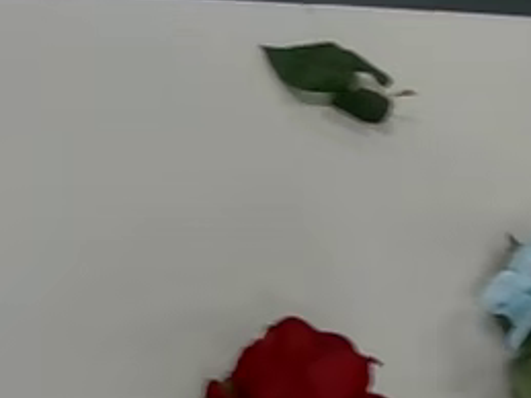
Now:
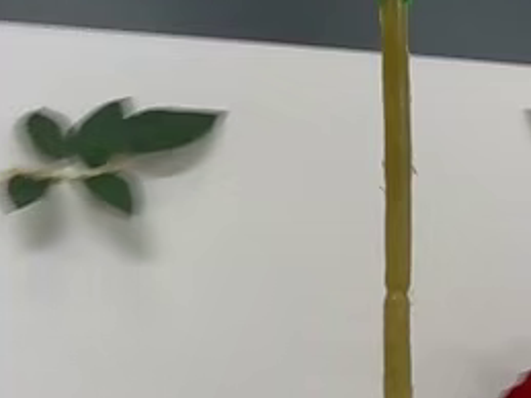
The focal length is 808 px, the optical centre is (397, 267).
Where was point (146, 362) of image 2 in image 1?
out of view
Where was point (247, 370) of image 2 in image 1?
out of view
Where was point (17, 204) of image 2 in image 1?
out of view
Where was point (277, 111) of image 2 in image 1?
out of view
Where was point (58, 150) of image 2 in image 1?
out of view
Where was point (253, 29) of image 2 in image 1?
out of view
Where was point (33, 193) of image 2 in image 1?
out of view
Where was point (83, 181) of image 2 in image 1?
out of view
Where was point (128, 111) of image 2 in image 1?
out of view
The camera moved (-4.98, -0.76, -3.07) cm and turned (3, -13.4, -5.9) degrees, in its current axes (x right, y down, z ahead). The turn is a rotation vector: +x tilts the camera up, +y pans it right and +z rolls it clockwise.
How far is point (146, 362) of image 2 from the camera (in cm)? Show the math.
In image 1: out of view, so can't triangulate
Estimated depth ≈ 46.8 cm
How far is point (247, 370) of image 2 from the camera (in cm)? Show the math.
In image 1: out of view, so can't triangulate
Estimated depth ≈ 48.2 cm
